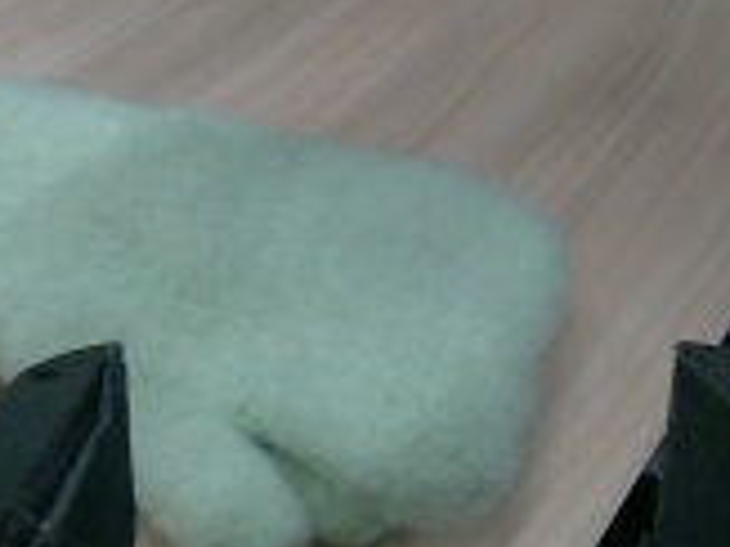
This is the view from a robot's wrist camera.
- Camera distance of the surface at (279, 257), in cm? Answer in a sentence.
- The camera is separated from the surface at (279, 257) by 15.6 centimetres.
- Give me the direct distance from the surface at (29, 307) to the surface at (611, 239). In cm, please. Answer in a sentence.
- In the real scene, the surface at (29, 307) and the surface at (611, 239) are separated by 11.9 centimetres, point to point.
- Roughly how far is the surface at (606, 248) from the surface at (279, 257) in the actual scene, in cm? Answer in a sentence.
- distance from the surface at (606, 248) to the surface at (279, 257) is roughly 7.9 centimetres
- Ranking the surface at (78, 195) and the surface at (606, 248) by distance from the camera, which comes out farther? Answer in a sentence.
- For the surface at (78, 195) versus the surface at (606, 248), the deeper object is the surface at (606, 248).
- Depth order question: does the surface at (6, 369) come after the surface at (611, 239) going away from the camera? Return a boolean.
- false
